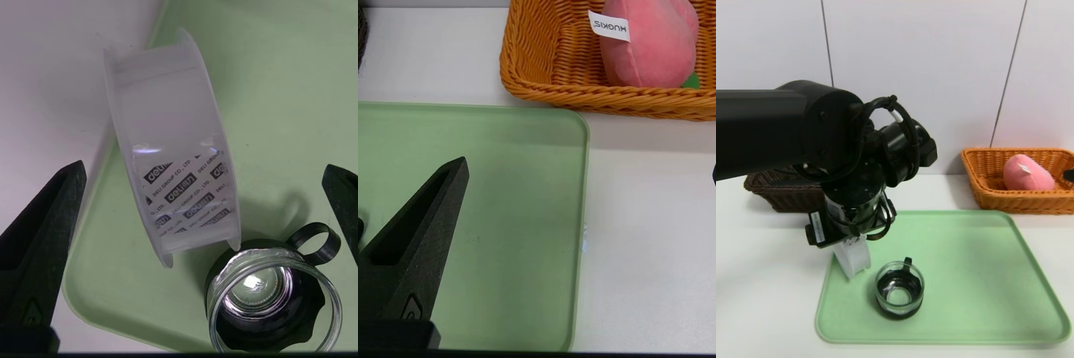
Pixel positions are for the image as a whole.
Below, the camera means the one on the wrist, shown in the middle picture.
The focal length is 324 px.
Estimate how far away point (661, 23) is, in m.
0.28
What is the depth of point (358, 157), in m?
0.38
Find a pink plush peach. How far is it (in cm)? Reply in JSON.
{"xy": [649, 44], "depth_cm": 27.6}
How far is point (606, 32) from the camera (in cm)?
26.4
